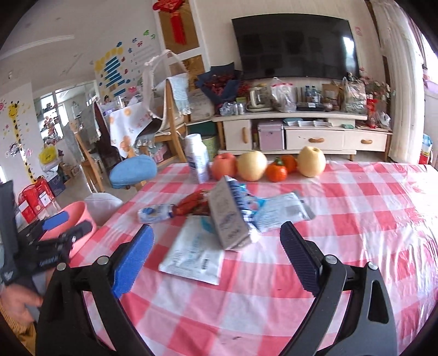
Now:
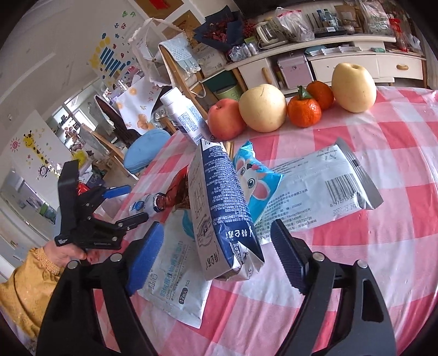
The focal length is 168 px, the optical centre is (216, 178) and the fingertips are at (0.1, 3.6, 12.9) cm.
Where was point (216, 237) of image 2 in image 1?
[242, 219]
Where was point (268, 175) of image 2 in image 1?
[259, 199]
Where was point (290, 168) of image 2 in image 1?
[267, 200]
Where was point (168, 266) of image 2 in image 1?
[190, 247]
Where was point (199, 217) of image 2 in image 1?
[223, 214]
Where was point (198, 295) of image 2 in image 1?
[216, 262]
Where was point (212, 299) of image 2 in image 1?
[224, 266]
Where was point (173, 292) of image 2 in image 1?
[197, 262]
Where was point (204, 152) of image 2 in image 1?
[228, 182]
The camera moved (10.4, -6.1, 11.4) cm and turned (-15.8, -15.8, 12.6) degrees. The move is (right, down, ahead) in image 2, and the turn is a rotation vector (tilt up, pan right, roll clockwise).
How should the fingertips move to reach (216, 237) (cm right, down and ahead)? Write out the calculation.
Same point in image 1: (242, 219)
Lens distortion: small
Without the rotation = (242, 219) rotated by (15.8, 15.8, -12.6) degrees = (295, 161)
Disparity in x = 295 − 216 = 79 px
Pixels from centre = 295 − 216 = 79 px
Depth = (focal length × move right − pixels from centre × move ahead) ÷ disparity = (168 × 10.4 − 79 × 11.4) ÷ 79 = (1747.2 − 900.6) ÷ 79 = 846.6 ÷ 79 = 10.7 cm
Right of the camera = (x − centre x) × depth ÷ focal length = (216 − 216) × 10.7 ÷ 168 = 0.0 cm
Down from the camera = (y − centre y) × depth ÷ focal length = (237 − 178) × 10.7 ÷ 168 = 3.8 cm
Offset = (right, down, depth) − fingertips = (0.0, 3.8, 10.7) − (0.1, 3.6, 12.9) = (-0.1, 0.2, -2.2) cm
Between the fingers? yes
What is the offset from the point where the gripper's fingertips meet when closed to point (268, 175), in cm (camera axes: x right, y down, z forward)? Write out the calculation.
Same point in image 1: (259, 199)
Lens distortion: small
Without the rotation = (259, 199) rotated by (15.8, 15.8, -12.6) degrees = (313, 135)
Disparity in x = 313 − 268 = 45 px
Pixels from centre = 313 − 216 = 97 px
Depth = (focal length × move right − pixels from centre × move ahead) ÷ disparity = (168 × 10.4 − 97 × 11.4) ÷ 45 = (1747.2 − 1105.8) ÷ 45 = 641.4 ÷ 45 = 14.3 cm
Right of the camera ≈ 4.6 cm
Down from the camera ≈ -0.3 cm
Offset = (right, down, depth) − fingertips = (4.6, -0.3, 14.3) − (0.1, 3.6, 12.9) = (4.5, -3.9, 1.4) cm
Between the fingers? no
